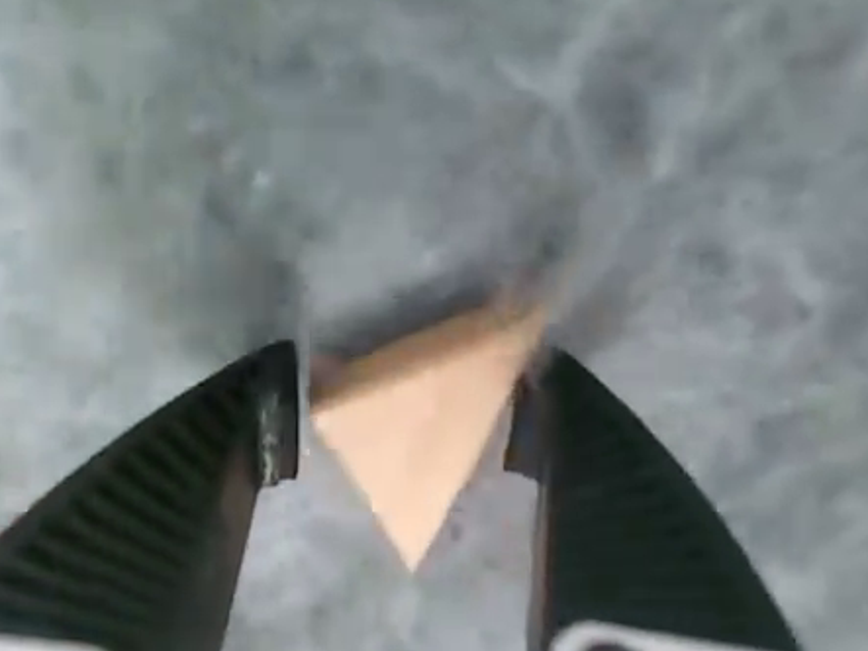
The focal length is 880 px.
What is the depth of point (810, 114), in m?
0.106
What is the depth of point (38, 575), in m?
0.084
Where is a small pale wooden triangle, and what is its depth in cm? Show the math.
Position in the image: (408, 414)
Endpoints: (349, 364), (485, 443)
Span in pixels = √((485 - 349)² + (443 - 364)²) = 157 px
Actual span ≈ 2.2 cm
Depth = focal length · actual span / span in pixels = 880 · 2.2 / 157 = 12.3 cm
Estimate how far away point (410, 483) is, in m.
0.126
